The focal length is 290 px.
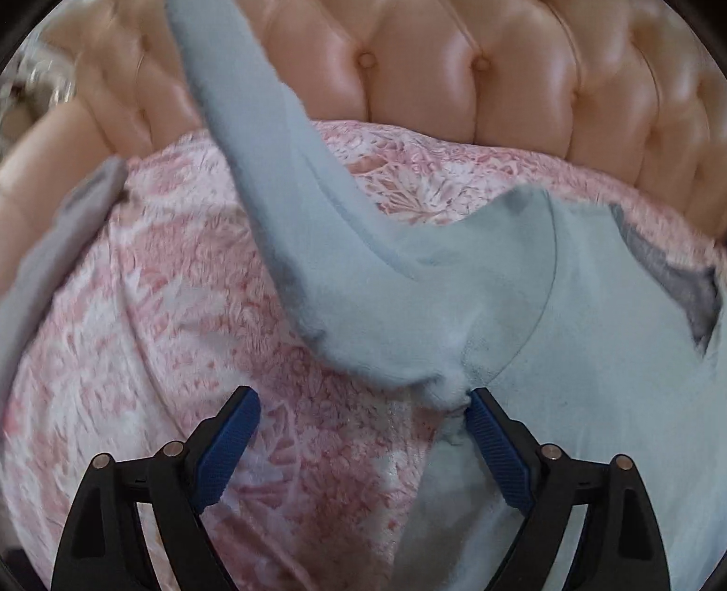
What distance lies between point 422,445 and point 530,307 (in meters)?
0.084

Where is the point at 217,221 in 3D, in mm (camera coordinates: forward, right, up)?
(181, -102, 53)

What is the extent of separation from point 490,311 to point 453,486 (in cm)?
8.1

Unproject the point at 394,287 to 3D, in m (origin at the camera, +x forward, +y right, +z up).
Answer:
(0.128, 0.014, 0.003)

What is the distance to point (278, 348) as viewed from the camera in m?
0.125

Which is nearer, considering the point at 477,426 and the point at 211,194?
the point at 477,426

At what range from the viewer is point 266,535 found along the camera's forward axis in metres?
0.079

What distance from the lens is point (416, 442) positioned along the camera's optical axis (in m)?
0.103

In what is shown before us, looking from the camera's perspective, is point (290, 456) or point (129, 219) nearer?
point (290, 456)

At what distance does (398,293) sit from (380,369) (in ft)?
0.119

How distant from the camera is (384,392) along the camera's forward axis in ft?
0.375

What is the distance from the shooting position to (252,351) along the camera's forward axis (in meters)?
0.125

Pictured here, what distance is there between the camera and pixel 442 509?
8.6 cm

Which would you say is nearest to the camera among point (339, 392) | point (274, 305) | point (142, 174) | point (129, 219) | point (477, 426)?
point (477, 426)

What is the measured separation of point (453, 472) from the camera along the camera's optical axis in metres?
0.094

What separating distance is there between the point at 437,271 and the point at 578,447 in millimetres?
109

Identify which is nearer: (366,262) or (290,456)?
(290,456)

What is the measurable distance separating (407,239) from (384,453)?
0.109m

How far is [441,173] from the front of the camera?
0.219 metres

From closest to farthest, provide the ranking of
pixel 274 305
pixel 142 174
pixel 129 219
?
pixel 274 305
pixel 129 219
pixel 142 174

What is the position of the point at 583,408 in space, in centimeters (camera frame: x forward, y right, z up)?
(9.5, 9.9, -5.0)

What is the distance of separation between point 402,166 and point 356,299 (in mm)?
155

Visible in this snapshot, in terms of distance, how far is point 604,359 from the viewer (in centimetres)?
10.4
